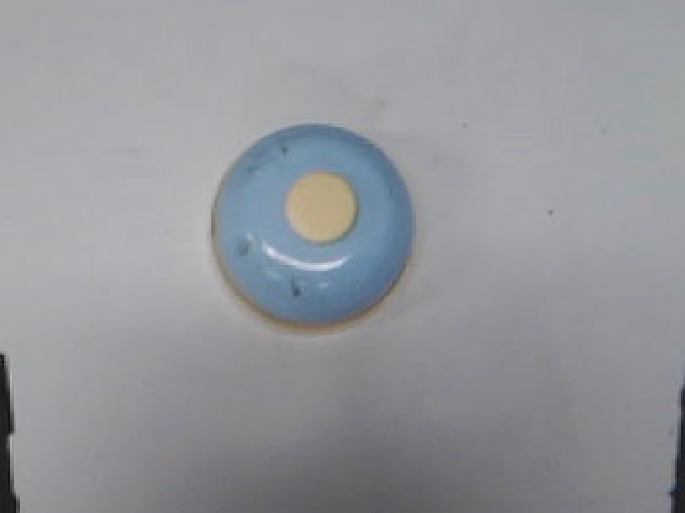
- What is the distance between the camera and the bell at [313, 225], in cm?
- I'd say 26.6 centimeters.
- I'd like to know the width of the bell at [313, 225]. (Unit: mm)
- Something like 59 millimeters.
